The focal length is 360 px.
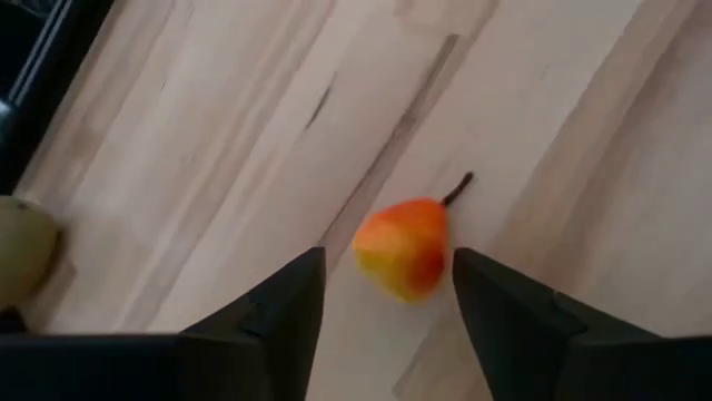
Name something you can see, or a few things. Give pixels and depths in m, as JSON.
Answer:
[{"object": "small orange pear", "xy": [403, 245], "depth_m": 0.112}]

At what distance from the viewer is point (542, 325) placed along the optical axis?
6.4cm

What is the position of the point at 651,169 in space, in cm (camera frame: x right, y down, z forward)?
(8.7, -1.0, 10.6)

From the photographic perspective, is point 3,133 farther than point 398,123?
Yes

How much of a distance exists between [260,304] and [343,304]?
2.93 inches

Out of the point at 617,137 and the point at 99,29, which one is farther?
the point at 99,29

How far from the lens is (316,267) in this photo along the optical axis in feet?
0.30

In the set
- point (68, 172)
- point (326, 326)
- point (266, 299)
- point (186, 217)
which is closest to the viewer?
point (266, 299)

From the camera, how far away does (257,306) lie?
0.07 m

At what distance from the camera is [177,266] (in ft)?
0.59

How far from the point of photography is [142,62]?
0.719ft

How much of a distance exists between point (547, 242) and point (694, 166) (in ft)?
0.14

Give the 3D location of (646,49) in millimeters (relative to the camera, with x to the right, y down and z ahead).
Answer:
(90, -48, 111)

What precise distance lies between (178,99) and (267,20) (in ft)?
0.22

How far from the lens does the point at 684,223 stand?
0.331ft

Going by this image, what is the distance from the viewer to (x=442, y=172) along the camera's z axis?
13.2cm

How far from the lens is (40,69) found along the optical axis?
0.799 ft

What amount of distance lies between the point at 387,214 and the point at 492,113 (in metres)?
0.05
